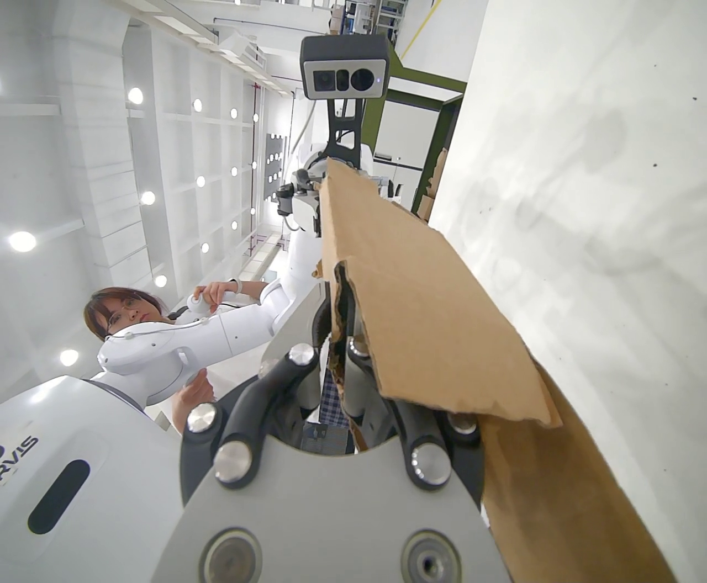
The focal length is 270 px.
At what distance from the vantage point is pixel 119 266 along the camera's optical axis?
4000 millimetres

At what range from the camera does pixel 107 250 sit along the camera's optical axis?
12.438 feet

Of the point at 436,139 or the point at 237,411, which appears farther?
the point at 436,139

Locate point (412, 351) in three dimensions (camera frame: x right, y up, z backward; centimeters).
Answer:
(1.9, -2.0, -7.3)

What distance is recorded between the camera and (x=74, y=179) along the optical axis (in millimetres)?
3393

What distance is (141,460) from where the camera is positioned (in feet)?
0.92

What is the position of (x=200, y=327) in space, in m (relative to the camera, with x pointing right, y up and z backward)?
(-0.263, -0.082, -0.471)

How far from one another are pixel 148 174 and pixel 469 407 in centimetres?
563.4

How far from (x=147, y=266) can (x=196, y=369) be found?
5.15 metres

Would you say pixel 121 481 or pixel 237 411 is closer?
pixel 237 411

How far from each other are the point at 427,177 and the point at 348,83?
0.96m

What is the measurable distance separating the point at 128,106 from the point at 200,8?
2210 mm

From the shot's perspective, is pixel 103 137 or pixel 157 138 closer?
pixel 103 137

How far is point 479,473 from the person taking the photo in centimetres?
5.9

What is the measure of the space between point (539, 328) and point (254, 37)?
22.900 ft

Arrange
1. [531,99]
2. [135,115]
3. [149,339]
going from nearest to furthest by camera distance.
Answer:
[531,99], [149,339], [135,115]

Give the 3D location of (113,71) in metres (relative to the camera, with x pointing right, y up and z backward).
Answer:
(-3.316, 3.017, -3.401)

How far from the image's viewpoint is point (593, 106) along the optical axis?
211mm

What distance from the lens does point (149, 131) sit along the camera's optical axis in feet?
13.22

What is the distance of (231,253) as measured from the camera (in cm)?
668.2

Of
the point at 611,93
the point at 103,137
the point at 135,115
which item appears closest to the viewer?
the point at 611,93

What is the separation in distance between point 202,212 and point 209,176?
806 mm

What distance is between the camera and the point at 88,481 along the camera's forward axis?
0.24 m
